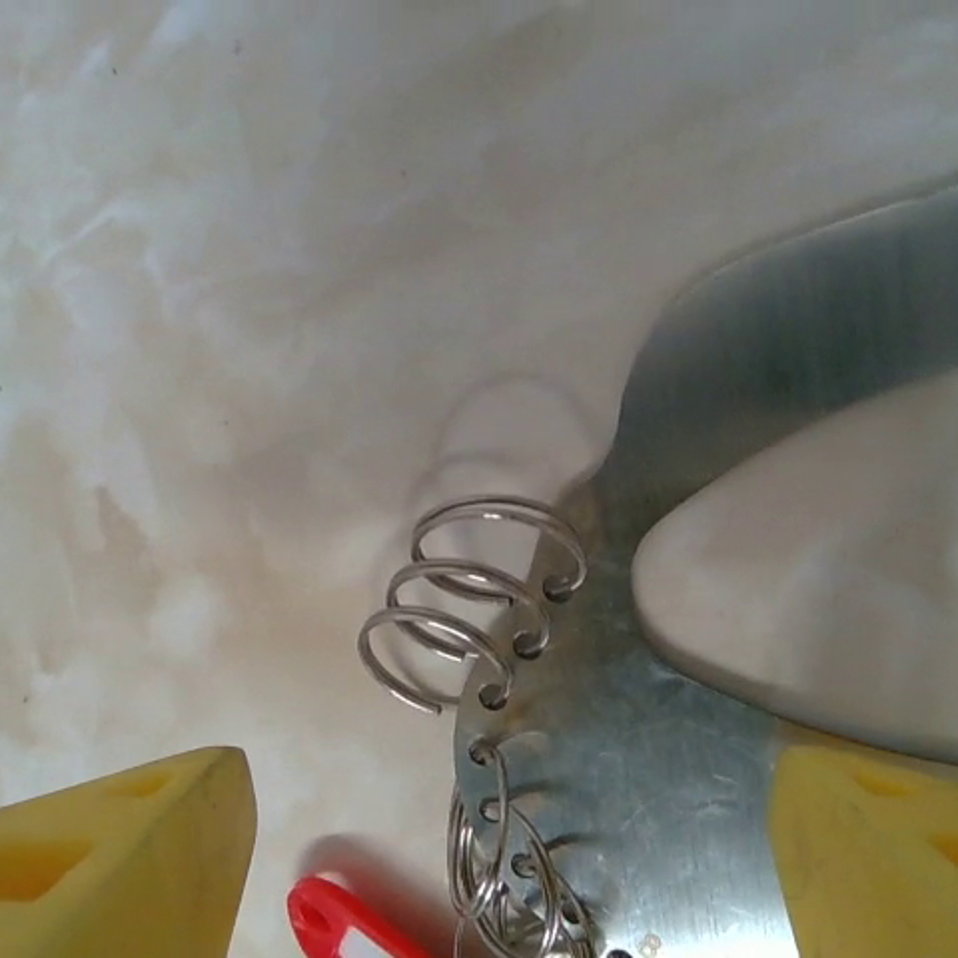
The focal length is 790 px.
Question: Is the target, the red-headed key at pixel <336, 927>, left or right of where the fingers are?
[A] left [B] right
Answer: A

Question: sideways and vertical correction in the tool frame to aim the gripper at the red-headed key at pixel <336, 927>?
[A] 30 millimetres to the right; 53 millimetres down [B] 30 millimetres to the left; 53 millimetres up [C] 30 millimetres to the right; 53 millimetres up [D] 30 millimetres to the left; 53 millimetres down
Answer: D

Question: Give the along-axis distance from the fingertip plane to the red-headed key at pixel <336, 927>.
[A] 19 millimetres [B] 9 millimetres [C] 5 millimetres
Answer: A

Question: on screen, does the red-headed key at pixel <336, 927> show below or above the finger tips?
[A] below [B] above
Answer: A

